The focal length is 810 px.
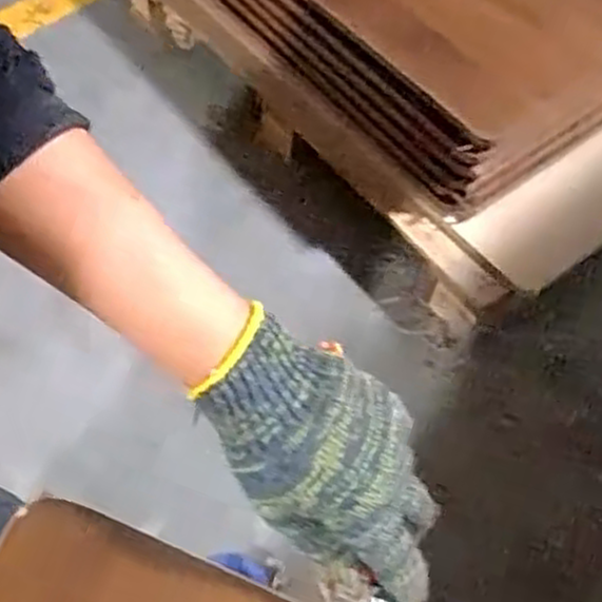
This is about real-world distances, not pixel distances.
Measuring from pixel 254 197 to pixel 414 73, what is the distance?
1.362 ft

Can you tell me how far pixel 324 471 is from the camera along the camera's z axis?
1.222 feet

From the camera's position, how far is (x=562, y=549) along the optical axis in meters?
1.284

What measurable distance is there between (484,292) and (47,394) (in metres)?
0.750

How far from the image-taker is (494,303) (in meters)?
1.358

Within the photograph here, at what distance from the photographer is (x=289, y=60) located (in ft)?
4.783

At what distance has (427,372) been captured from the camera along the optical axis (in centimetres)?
141.0

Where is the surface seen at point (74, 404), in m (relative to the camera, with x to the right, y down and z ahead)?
(-0.385, 0.176, 1.347)

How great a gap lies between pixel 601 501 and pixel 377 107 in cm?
71.1

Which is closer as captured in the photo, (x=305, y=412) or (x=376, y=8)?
(x=305, y=412)

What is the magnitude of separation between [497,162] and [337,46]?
323 mm

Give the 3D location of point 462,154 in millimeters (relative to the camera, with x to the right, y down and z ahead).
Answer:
(244, -224, 1265)

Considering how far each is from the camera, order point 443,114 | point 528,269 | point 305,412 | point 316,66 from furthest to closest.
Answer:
1. point 528,269
2. point 316,66
3. point 443,114
4. point 305,412

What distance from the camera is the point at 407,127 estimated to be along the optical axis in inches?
51.89

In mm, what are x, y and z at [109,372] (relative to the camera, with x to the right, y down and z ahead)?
(-325, 122, 1348)

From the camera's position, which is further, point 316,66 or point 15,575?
point 316,66

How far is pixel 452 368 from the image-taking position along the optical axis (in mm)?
1393

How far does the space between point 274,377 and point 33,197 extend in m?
0.137

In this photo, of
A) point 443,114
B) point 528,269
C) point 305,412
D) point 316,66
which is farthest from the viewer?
point 528,269

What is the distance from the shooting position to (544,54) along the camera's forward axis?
133.3cm

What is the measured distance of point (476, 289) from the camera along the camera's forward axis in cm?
136.5

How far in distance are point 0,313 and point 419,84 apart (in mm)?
796
